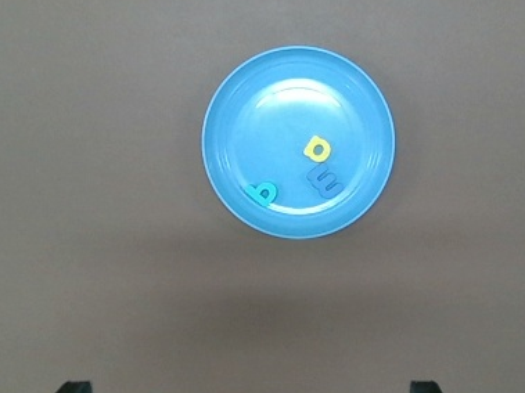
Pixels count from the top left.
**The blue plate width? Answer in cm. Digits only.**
19.9

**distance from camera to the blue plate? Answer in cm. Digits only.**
56.4

